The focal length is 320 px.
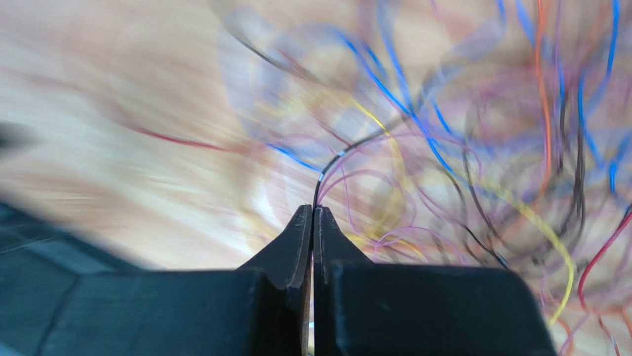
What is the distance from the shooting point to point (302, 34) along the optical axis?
237mm

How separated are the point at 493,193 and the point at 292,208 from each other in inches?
5.80

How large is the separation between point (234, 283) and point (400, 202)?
8.48 inches

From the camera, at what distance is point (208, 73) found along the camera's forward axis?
254 mm

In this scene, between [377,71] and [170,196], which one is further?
[170,196]

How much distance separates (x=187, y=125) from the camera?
0.859ft

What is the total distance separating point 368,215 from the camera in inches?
9.51

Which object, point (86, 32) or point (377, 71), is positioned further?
point (86, 32)

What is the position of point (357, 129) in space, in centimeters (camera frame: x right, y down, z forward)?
(3.4, -3.5, 23.6)

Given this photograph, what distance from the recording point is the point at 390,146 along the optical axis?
23.3 cm

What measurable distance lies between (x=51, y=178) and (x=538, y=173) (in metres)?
0.41

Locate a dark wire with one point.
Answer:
[323,174]

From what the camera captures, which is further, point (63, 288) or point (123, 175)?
point (63, 288)

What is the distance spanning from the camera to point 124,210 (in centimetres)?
28.2

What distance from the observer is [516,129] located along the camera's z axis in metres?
0.22

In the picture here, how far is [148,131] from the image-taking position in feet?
0.88

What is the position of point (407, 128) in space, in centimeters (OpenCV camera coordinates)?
(6.9, -3.5, 22.9)

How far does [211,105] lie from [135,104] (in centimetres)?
7.1
